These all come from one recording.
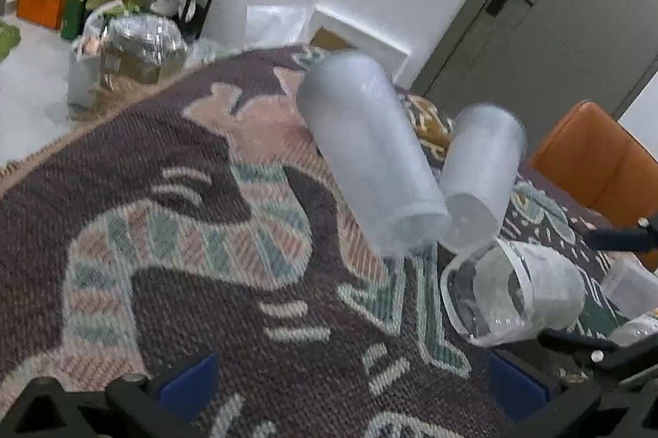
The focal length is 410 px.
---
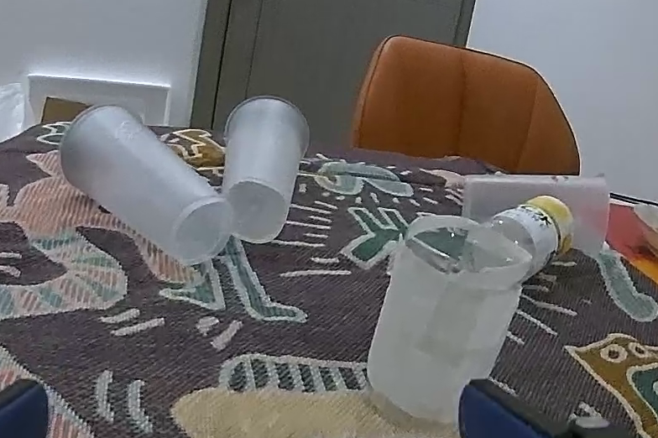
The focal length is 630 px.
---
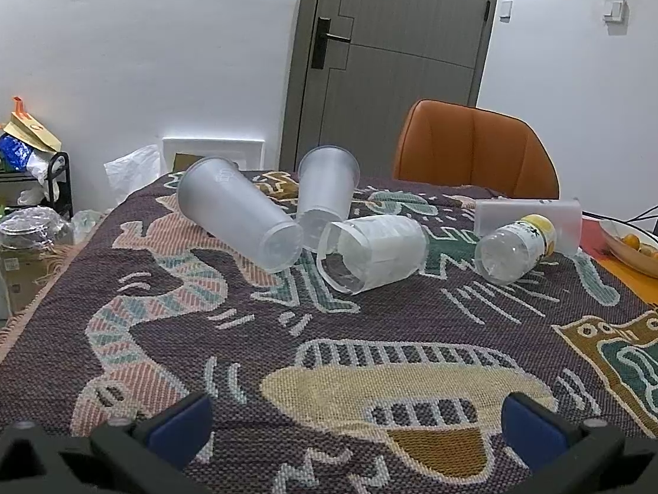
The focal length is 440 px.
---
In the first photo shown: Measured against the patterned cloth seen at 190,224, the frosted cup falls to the right in the image.
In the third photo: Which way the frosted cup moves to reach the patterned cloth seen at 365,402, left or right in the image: right.
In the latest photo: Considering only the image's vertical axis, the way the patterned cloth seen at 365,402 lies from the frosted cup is down.
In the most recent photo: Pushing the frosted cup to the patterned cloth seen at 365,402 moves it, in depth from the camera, closer
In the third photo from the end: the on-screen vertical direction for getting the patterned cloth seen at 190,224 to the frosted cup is up
